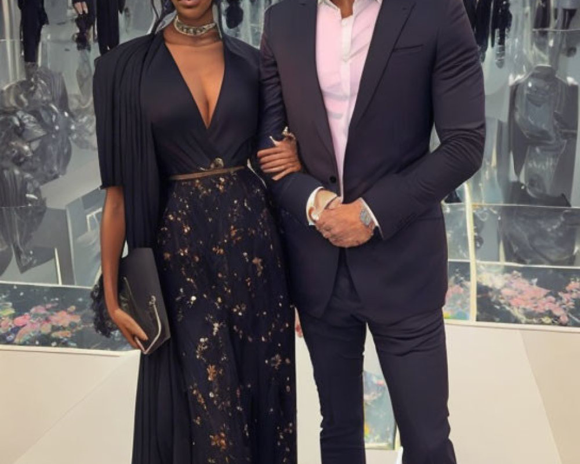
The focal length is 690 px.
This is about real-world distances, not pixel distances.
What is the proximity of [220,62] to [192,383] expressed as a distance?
73 centimetres

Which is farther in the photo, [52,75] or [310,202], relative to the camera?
[52,75]

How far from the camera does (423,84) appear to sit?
142cm

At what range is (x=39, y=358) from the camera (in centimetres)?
328

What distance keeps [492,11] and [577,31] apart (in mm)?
469

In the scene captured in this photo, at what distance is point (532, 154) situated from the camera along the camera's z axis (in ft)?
12.6

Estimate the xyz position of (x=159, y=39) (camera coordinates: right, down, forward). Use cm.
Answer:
(-29, -43, 154)

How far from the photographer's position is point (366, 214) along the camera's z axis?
145cm

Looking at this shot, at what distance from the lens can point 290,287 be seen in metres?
1.67

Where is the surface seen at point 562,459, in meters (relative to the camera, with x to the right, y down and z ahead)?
(0.92, 0.77, 2.34)

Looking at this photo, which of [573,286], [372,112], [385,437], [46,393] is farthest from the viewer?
[573,286]

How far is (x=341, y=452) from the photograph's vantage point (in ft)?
5.86

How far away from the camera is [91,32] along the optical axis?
134 inches

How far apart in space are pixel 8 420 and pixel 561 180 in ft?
9.79

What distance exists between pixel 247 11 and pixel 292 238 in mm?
2128

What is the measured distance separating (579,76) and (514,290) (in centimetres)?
119

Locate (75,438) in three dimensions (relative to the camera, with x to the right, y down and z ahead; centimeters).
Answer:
(-82, 78, 264)

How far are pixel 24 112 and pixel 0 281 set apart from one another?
2.75ft

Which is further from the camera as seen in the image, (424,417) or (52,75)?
(52,75)

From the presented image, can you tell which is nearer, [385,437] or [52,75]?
[385,437]

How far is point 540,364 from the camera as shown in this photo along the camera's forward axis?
3.07 m

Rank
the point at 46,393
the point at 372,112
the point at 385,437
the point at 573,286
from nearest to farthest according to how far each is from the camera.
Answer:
the point at 372,112 < the point at 385,437 < the point at 46,393 < the point at 573,286

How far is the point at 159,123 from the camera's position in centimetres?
149
